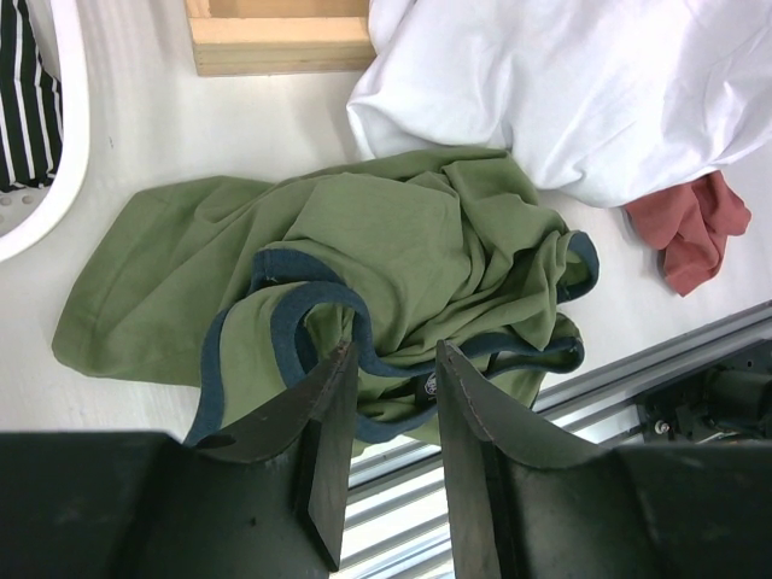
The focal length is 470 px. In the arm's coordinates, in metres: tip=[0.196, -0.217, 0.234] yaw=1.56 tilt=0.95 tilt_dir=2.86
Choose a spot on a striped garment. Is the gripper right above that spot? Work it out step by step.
Striped garment: at (30, 93)
Going straight down, the gripper lands at: (315, 329)
Gap right in the picture: about -0.165 m
Gap up in the picture: about 0.142 m
Picture right, in the arm's axes = (cos(yaw), sin(yaw)) = (cos(1.56), sin(1.56)) = (0.011, 1.000)
Picture up, in the arm's axes = (-sin(yaw), cos(yaw)) = (-1.000, 0.011)
Move = gap right * picture right + gap up * picture up = -0.165 * (0.011, 1.000) + 0.142 * (-1.000, 0.011) = (-0.144, -0.163) m
New position = tip + move = (0.196, -0.217) + (-0.144, -0.163) = (0.052, -0.380) m
Length of the move = sqrt((-0.144)^2 + (-0.163)^2) = 0.217 m
Lined up (within 0.02 m)? 0.217 >= 0.02, so no
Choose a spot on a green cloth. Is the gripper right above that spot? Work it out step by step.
Green cloth: at (440, 235)
Going straight down, the gripper lands at: (315, 329)
Gap right in the picture: about 0.082 m
Gap up in the picture: about 0.060 m
Picture right, in the arm's axes = (cos(yaw), sin(yaw)) = (cos(1.56), sin(1.56)) = (0.011, 1.000)
Picture up, in the arm's axes = (-sin(yaw), cos(yaw)) = (-1.000, 0.011)
Move = gap right * picture right + gap up * picture up = 0.082 * (0.011, 1.000) + 0.060 * (-1.000, 0.011) = (-0.059, 0.083) m
New position = tip + move = (0.196, -0.217) + (-0.059, 0.083) = (0.137, -0.134) m
Length of the move = sqrt((-0.059)^2 + 0.083^2) = 0.102 m
Lined up (within 0.02 m)? 0.102 >= 0.02, so no
